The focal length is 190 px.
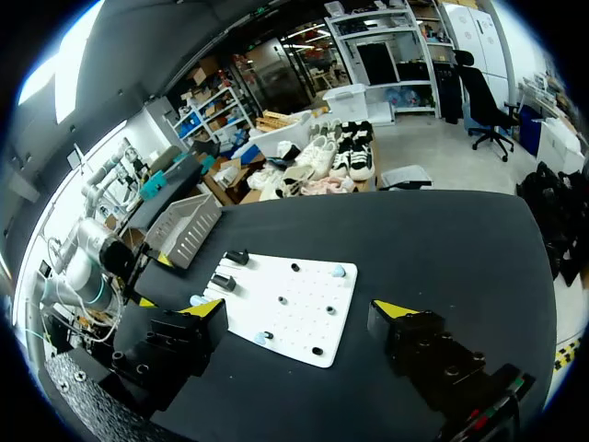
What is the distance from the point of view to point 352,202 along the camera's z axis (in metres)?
0.39

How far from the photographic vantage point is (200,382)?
238 millimetres

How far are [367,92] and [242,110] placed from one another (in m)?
2.18

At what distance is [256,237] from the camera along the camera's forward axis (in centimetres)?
43.8

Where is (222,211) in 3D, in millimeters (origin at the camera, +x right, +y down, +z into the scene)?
(-252, -66, 604)

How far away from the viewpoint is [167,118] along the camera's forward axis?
3572mm

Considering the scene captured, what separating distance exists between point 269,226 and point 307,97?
442.0cm

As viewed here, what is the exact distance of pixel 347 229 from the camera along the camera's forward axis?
345mm

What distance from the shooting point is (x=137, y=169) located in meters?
1.05

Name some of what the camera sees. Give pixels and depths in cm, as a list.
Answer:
- grey basket (184,230): 46.3 cm

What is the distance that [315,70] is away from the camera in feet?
10.94

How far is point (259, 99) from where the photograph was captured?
2957 millimetres

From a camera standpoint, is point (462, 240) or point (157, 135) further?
point (157, 135)

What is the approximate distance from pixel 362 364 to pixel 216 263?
378mm

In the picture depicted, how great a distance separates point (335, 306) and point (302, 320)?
5.2 cm

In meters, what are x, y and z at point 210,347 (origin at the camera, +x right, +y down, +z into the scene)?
(-0.042, 0.055, 0.073)

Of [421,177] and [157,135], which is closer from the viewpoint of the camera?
[421,177]

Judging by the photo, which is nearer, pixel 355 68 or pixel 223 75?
pixel 355 68
